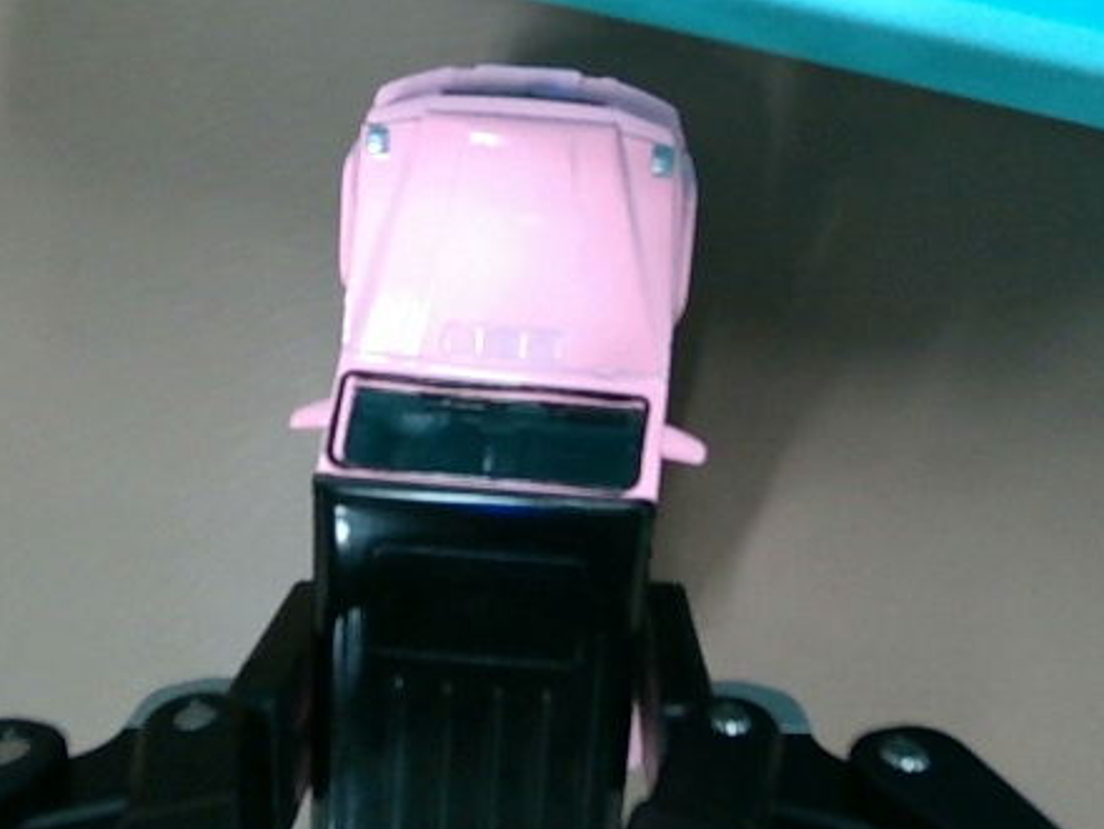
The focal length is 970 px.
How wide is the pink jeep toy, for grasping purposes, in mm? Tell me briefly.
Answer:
Approximately 52 mm.
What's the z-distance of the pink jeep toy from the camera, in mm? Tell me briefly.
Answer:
I'd estimate 141 mm.
